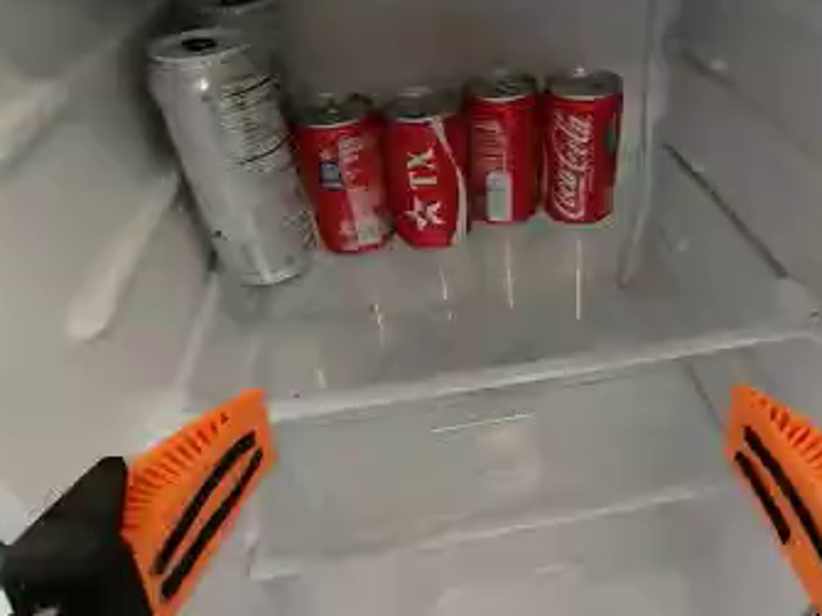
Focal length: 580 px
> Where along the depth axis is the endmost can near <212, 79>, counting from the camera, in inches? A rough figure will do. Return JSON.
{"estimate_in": 13}
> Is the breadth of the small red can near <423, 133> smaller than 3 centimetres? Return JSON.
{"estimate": false}
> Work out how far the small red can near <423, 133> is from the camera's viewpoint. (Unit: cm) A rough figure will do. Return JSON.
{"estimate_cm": 38}
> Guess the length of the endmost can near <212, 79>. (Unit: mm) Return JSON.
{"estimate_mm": 162}
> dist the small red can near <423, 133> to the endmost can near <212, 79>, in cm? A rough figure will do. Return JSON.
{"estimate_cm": 12}
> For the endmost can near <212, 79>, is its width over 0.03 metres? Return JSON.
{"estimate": true}
